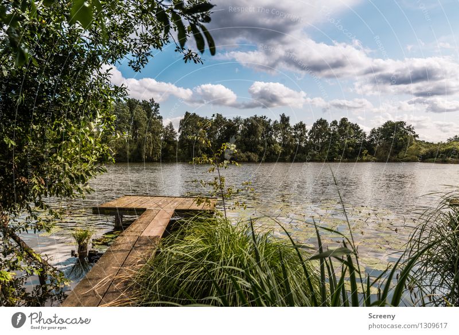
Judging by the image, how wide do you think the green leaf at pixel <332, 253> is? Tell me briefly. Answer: About 0.1 feet across.
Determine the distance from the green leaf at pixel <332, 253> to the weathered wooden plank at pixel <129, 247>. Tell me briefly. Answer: Around 7.5 feet.
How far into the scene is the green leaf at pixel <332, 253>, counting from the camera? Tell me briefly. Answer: About 4.5 feet.
